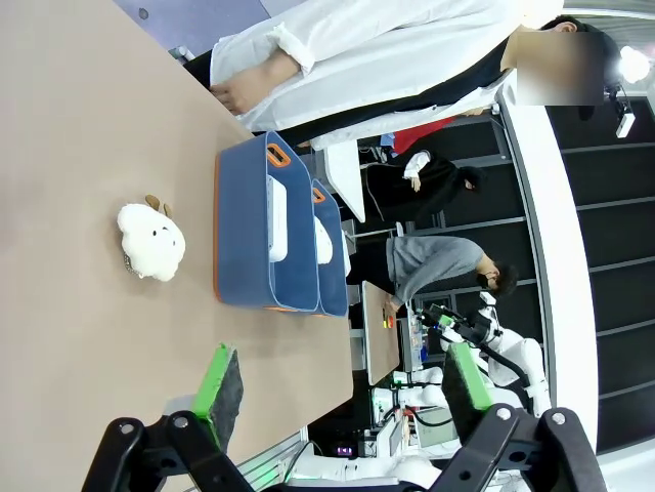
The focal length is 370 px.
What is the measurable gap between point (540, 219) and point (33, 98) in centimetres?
503.4

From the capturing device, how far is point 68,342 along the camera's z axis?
0.885 ft

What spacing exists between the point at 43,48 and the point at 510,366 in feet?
3.873

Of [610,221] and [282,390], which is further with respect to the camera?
[610,221]

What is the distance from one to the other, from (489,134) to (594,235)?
204.9 centimetres

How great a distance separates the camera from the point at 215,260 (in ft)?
1.740

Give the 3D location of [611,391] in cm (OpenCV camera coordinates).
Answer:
(369.7, 180.8, 355.7)

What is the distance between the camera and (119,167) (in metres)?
0.364

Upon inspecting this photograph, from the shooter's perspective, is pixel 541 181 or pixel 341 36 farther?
pixel 541 181

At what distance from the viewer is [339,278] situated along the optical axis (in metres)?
0.866

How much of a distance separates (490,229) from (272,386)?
4695 mm

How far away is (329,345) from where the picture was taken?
98.4cm

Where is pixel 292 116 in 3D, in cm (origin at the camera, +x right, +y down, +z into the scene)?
(-8.1, -31.5, 82.5)

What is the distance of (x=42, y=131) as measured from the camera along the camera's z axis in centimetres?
26.1

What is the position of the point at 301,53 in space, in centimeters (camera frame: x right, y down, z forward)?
(-5.2, -40.2, 68.2)

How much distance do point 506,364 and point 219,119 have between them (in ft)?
3.140

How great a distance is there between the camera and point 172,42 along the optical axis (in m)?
1.795

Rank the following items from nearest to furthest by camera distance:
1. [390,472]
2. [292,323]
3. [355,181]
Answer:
[292,323]
[390,472]
[355,181]

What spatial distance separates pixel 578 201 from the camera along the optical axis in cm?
407.9

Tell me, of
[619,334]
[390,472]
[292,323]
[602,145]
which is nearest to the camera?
[292,323]

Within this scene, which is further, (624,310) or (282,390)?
(624,310)

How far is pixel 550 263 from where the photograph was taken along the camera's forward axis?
162.76 inches

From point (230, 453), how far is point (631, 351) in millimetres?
5227
